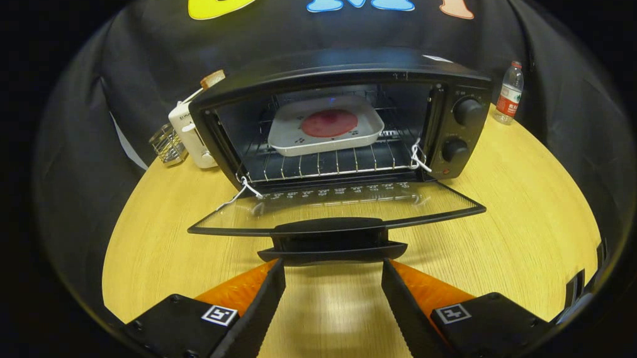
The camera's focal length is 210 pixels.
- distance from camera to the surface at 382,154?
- Somewhere near 10.4 inches.
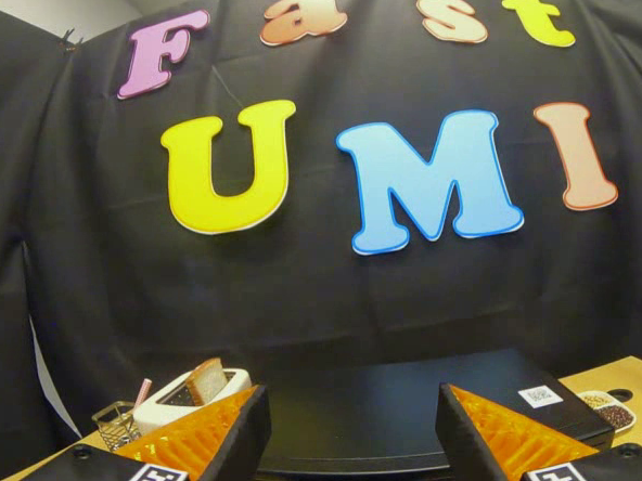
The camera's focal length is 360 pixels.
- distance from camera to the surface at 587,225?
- Somewhere near 24.2 inches.
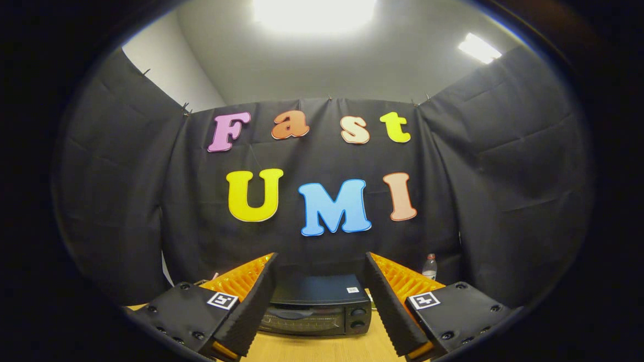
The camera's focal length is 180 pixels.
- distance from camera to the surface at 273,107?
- Somewhere near 46.1 inches.
